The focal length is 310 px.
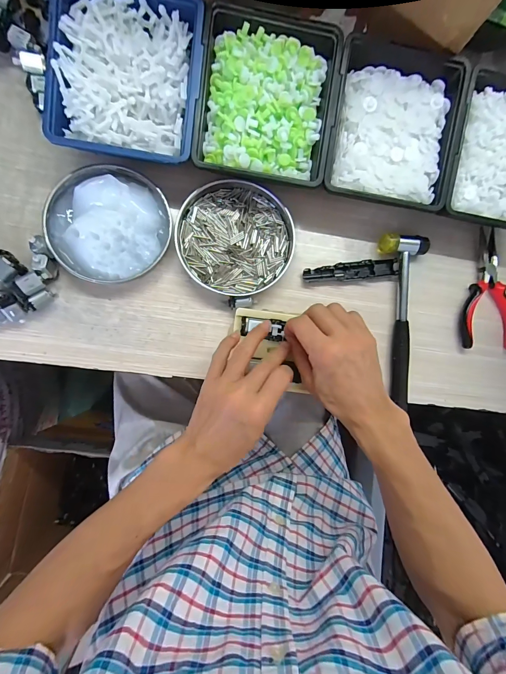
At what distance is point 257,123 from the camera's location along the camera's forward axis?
1.115ft

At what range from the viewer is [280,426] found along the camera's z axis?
18.21 inches

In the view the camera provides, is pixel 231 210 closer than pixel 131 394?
Yes

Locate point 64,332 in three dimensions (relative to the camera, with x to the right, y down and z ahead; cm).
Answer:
(-21.3, -0.6, 35.5)

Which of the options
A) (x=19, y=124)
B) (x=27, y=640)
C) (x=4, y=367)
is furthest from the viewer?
(x=4, y=367)

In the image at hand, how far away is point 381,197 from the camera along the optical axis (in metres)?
0.36

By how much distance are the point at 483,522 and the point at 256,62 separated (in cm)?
78.1

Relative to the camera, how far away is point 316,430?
463mm

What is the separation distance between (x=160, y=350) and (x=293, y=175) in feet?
0.83

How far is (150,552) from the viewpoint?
36.1 centimetres

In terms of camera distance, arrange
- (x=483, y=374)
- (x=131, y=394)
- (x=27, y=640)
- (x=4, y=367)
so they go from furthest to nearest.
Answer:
(x=4, y=367)
(x=131, y=394)
(x=483, y=374)
(x=27, y=640)

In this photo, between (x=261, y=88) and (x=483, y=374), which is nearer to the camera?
(x=261, y=88)

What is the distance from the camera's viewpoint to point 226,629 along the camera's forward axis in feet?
0.82

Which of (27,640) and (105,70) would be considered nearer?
(27,640)

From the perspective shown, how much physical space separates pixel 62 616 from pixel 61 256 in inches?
13.22

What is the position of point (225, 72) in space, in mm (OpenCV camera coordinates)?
(-30, -282, 334)

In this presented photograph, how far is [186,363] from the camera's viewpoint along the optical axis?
14.67 inches

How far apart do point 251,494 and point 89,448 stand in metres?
0.43

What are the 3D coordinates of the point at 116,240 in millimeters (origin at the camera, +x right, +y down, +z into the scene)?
(-151, -108, 349)

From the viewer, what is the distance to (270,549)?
0.34m

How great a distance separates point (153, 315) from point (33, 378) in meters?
0.50

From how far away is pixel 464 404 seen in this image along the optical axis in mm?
420

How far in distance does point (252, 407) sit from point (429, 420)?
494 millimetres
